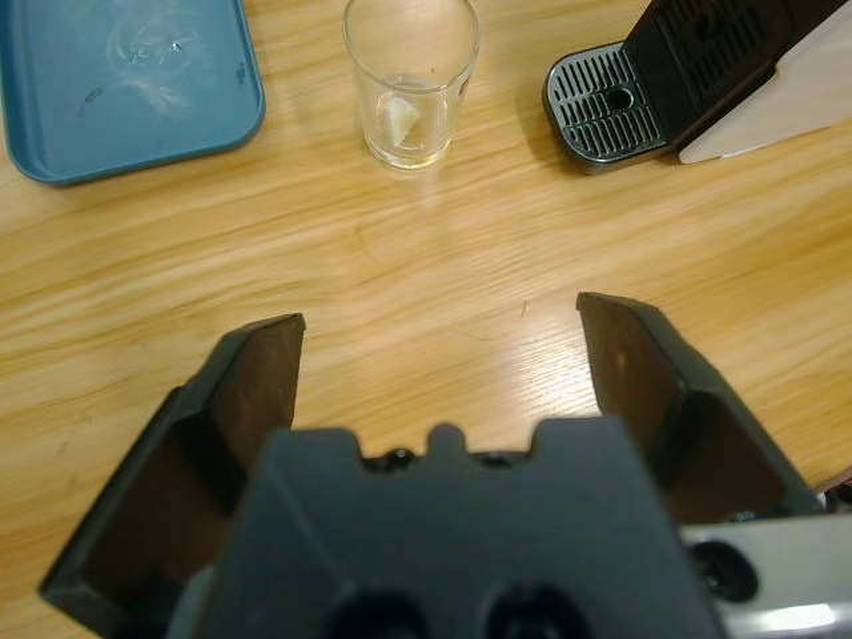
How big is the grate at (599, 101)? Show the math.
Actual span ≈ 8.1 cm
Edge pixels: (582, 52), (619, 158)
Apparent span = √((619 − 582)² + (158 − 52)²) = 112 px
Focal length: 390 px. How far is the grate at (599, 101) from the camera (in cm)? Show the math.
Distance from the camera = focal length × actual span ÷ apparent span = 390 × 8.1 ÷ 112 = 28.2 cm
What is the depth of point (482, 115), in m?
0.295
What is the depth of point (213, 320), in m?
0.264
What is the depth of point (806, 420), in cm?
30.2
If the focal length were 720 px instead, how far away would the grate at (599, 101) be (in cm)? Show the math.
Distance from the camera = focal length × actual span ÷ apparent span = 720 × 8.1 ÷ 112 = 52.1 cm
